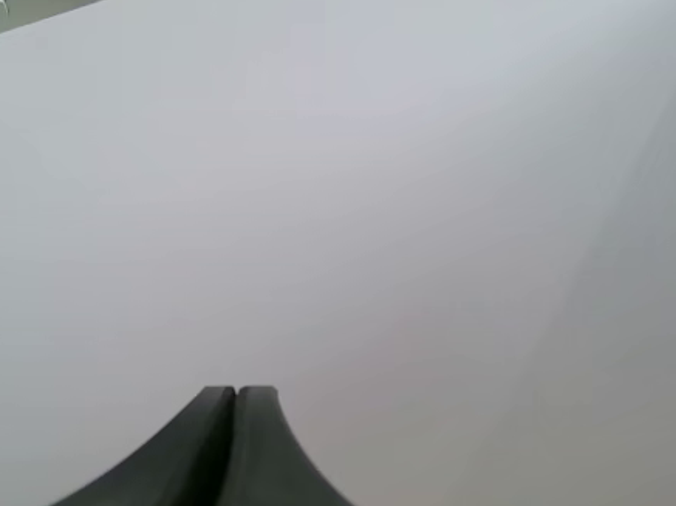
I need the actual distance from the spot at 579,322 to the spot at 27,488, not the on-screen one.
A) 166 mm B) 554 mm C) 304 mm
B)
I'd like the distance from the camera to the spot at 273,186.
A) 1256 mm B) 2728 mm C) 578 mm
C)
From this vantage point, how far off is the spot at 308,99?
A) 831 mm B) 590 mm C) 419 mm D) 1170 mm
B)
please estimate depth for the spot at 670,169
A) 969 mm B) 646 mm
B)
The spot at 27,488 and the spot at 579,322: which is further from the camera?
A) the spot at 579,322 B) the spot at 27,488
A)
